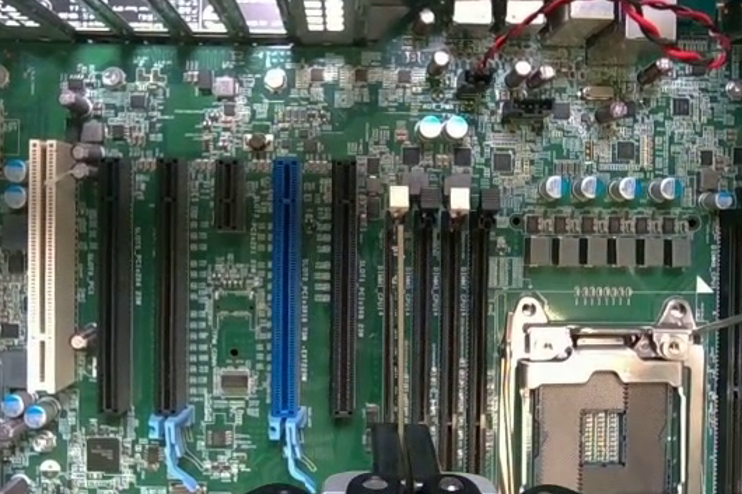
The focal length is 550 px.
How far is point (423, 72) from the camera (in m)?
0.20
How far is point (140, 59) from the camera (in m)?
0.20
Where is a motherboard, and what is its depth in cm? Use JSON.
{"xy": [335, 116], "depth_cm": 20.3}
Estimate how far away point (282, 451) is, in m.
0.20
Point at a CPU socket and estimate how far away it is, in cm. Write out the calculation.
Position in the image: (606, 416)
Edges: (499, 416), (703, 418)
Size in pixels = sqrt((703 - 499)^2 + (418 - 416)^2) = 204 px
Physical size ≈ 7.8 cm
Depth = focal length * physical size / size in pixels = 550 * 7.8 / 204 = 21.0 cm
